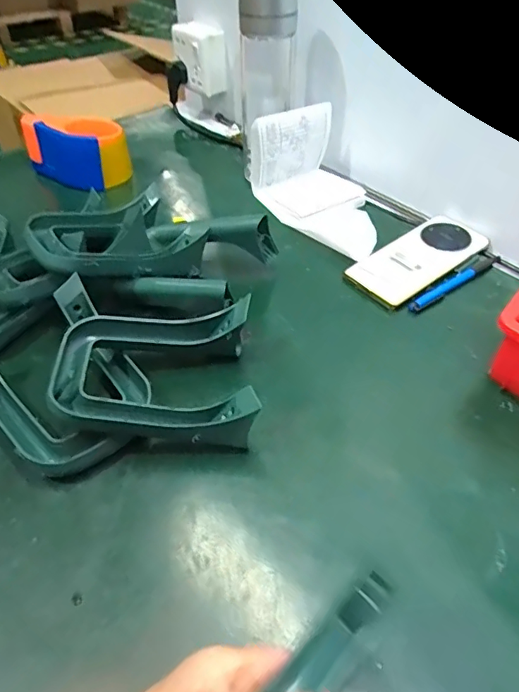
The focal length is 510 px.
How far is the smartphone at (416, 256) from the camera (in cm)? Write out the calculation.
Edges: (366, 292), (472, 229)
Actual span across the line of sight ≈ 13.6 cm
Apparent span = sqrt((472 - 366)^2 + (292 - 229)^2) = 123 px
Distance from the camera = focal length * actual span / apparent span = 510 * 13.6 / 123 = 56.4 cm
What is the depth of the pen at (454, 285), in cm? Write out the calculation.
Edges: (409, 310), (496, 256)
Actual span across the line of sight ≈ 11.0 cm
Apparent span = sqrt((496 - 409)^2 + (310 - 256)^2) = 102 px
Distance from the camera = focal length * actual span / apparent span = 510 * 11.0 / 102 = 55.0 cm
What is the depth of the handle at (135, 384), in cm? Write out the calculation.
Edges: (47, 400), (260, 402)
Actual span across the line of sight ≈ 18.1 cm
Apparent span = sqrt((260 - 47)^2 + (402 - 400)^2) = 213 px
Distance from the camera = focal length * actual span / apparent span = 510 * 18.1 / 213 = 43.3 cm
